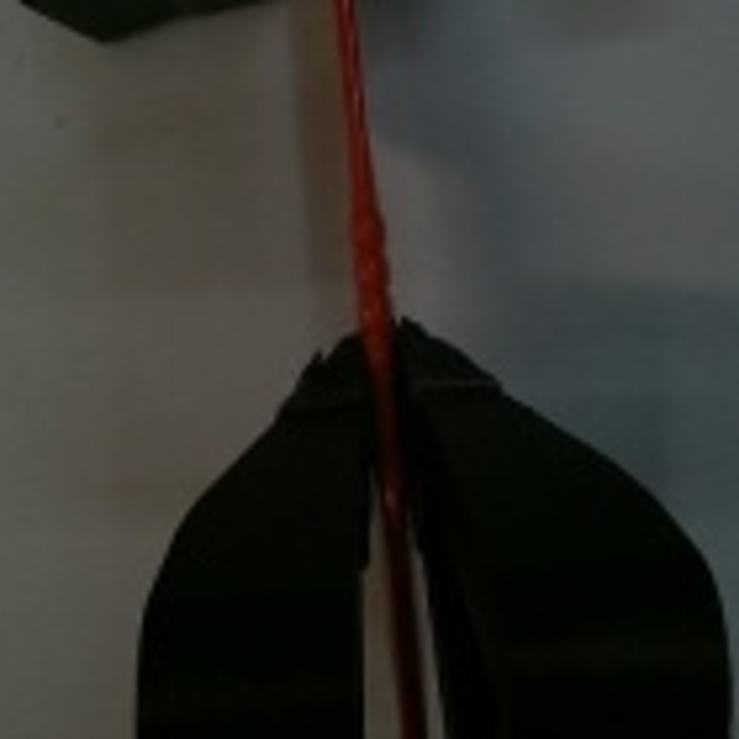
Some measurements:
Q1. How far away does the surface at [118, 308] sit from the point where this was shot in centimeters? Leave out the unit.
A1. 18.3

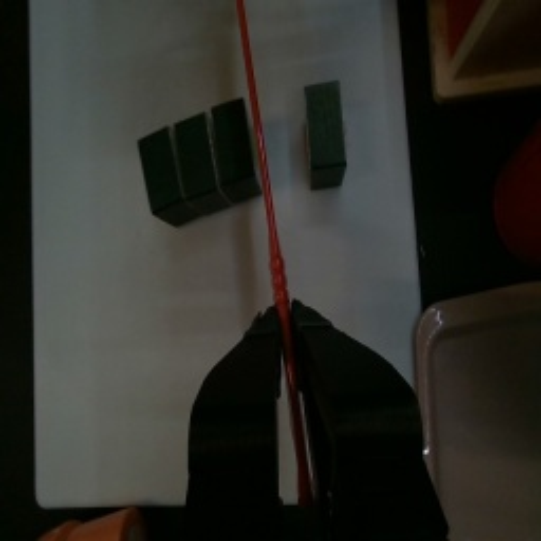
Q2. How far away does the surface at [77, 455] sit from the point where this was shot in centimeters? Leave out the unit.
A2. 23.2

